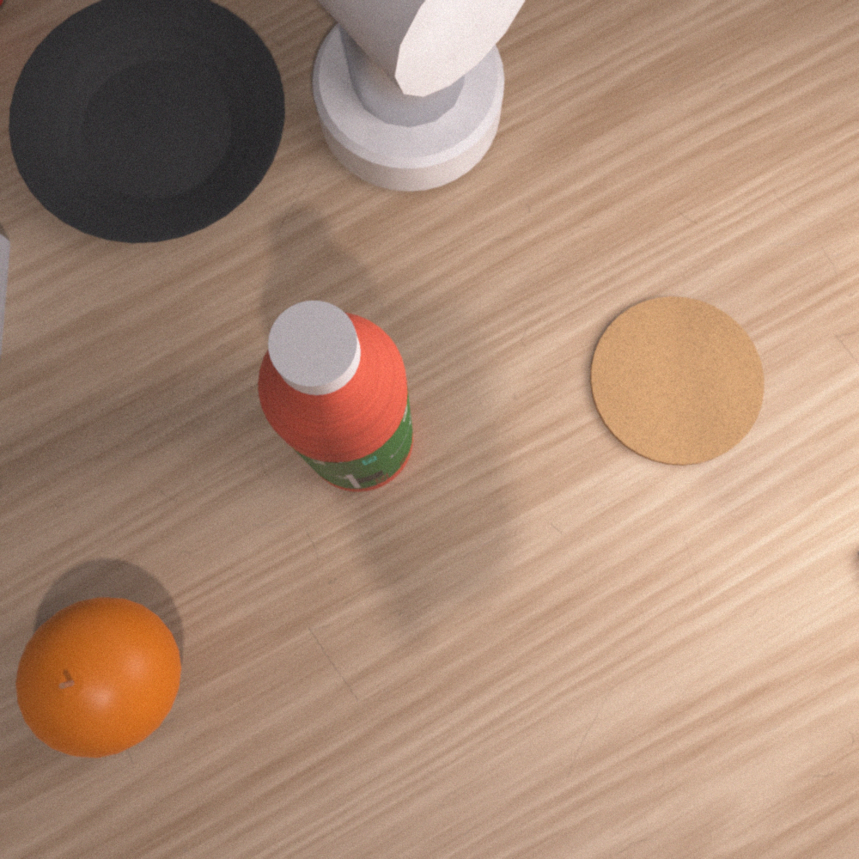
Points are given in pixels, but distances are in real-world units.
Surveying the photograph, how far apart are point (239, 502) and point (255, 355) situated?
0.082m

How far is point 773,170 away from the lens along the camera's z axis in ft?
1.629

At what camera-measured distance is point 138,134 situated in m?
0.498

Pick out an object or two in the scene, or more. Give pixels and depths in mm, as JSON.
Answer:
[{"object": "bottle", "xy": [338, 395], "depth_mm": 307}, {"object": "plate", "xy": [146, 118], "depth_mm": 500}]

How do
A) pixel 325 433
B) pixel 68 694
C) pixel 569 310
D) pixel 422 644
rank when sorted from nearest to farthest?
1. pixel 325 433
2. pixel 68 694
3. pixel 422 644
4. pixel 569 310

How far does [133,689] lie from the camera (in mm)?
386

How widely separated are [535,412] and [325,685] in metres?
0.184

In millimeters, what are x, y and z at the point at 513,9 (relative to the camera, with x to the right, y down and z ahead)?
(39, -194, 395)

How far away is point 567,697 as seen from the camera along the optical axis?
1.453 ft

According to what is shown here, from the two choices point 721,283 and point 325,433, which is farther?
point 721,283

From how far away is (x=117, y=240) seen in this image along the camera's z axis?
18.45 inches

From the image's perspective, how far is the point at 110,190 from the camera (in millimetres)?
490

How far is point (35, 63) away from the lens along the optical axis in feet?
1.606

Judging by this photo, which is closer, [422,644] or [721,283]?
[422,644]

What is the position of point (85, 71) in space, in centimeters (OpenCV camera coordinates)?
(-20.1, -21.0, 50.0)

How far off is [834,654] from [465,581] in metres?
0.197

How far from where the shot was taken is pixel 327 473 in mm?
399

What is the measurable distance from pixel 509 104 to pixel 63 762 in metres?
0.438
